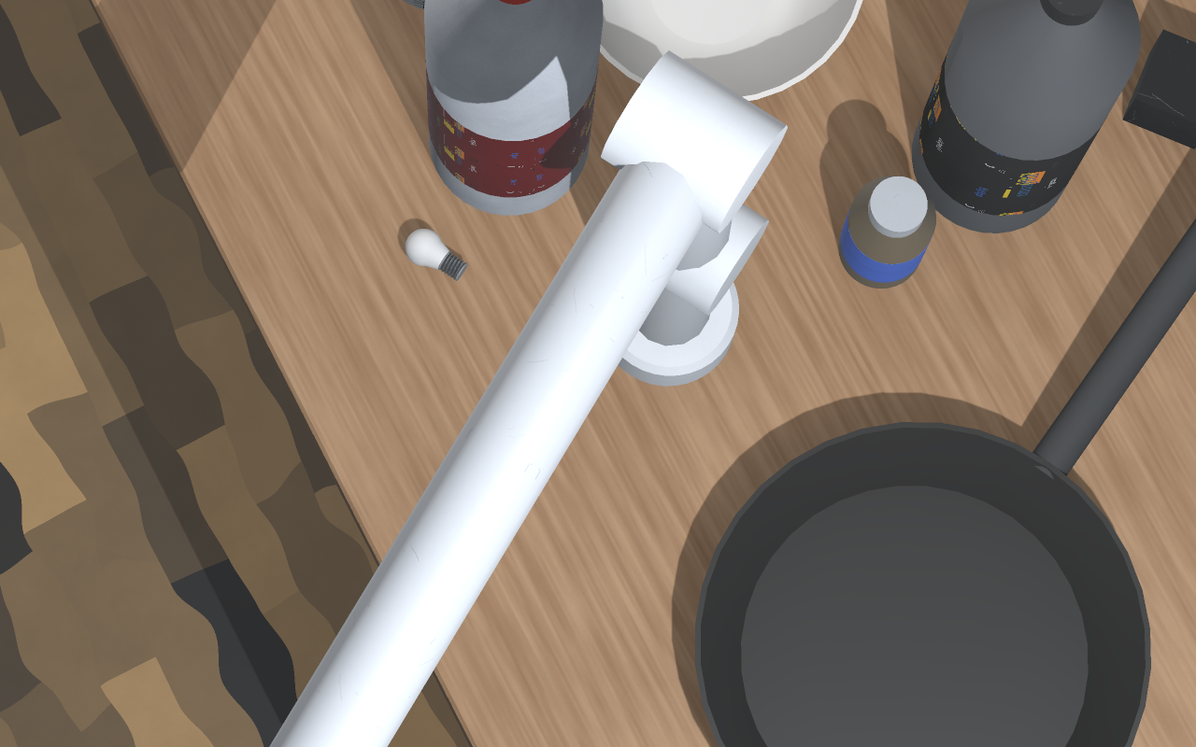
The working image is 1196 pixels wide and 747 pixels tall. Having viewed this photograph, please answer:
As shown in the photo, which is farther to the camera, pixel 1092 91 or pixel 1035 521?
pixel 1035 521

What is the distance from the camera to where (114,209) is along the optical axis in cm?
291.0

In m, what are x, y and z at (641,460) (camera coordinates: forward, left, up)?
(2.144, -0.023, -0.047)

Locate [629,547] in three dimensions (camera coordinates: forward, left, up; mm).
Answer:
(2134, -17, -93)

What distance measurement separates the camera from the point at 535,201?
2149 millimetres

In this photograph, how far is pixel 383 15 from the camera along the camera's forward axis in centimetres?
219.1

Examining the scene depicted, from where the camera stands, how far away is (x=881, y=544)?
2135 mm

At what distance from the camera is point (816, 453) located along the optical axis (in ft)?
6.897

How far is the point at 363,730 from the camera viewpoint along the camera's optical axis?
67.17 inches

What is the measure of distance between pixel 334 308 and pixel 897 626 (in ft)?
1.143

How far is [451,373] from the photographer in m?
2.151

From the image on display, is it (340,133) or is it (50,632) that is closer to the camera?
(340,133)

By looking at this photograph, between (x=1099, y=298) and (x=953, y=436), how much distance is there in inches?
5.04

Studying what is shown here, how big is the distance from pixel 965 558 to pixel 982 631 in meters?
0.040

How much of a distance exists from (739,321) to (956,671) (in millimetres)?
223

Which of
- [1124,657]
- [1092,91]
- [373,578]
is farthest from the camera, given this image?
[1124,657]

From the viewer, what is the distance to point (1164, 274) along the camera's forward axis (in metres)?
2.109
